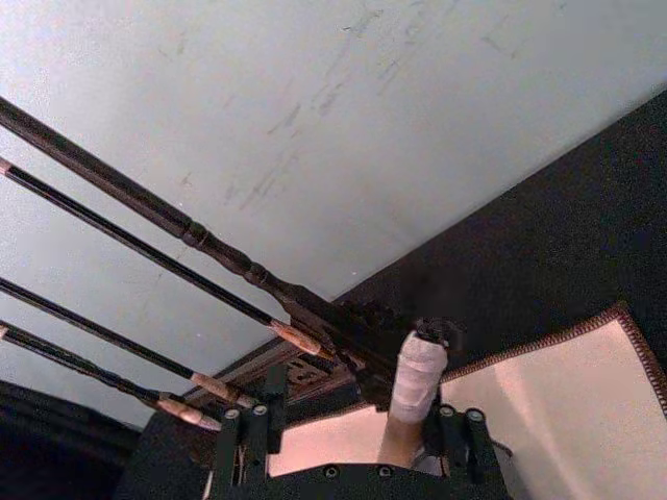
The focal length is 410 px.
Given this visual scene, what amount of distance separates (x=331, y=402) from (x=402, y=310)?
0.356 feet

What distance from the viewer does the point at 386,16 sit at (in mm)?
277

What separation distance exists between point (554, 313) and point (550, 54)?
0.177 meters

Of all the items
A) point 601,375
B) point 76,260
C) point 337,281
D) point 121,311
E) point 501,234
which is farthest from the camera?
point 121,311

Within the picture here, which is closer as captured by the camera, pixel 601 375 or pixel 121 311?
pixel 601 375

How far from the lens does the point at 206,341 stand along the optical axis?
2.096 ft

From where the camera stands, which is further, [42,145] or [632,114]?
[632,114]

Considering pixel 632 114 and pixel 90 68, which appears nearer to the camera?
pixel 632 114

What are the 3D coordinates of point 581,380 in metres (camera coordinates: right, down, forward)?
(0.135, 0.071, 0.220)

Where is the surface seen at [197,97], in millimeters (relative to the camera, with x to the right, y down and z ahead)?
(-111, -128, 340)

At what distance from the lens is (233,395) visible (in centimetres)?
33.8

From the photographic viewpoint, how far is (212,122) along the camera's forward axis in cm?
35.6

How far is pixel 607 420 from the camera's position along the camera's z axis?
20.1 cm

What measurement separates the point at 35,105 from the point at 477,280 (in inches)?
16.35

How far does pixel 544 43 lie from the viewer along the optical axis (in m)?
0.276

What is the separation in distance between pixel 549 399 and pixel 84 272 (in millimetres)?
558

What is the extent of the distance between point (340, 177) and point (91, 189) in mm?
270

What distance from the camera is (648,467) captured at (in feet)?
0.591

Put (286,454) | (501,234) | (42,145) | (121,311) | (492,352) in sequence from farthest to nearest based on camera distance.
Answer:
(121,311) → (286,454) → (501,234) → (492,352) → (42,145)

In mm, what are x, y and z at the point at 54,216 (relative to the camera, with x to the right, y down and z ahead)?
(-321, -40, 472)

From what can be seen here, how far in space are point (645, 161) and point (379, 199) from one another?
203 mm

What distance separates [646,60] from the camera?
275 millimetres

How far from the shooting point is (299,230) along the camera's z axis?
437mm
